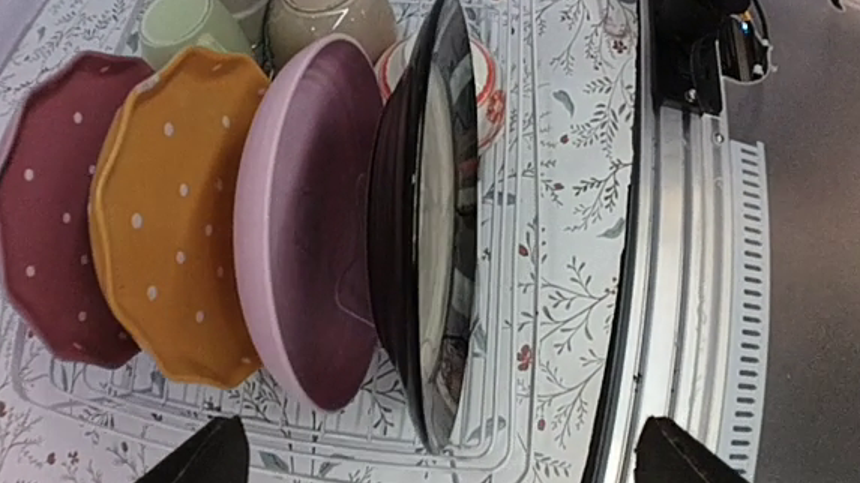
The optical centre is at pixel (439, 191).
Q1. where is the green cup relative to the camera? answer as x, y, z in centimetres, using x right, y down, z forward.
A1. [-17.2, -11.7, 30.3]

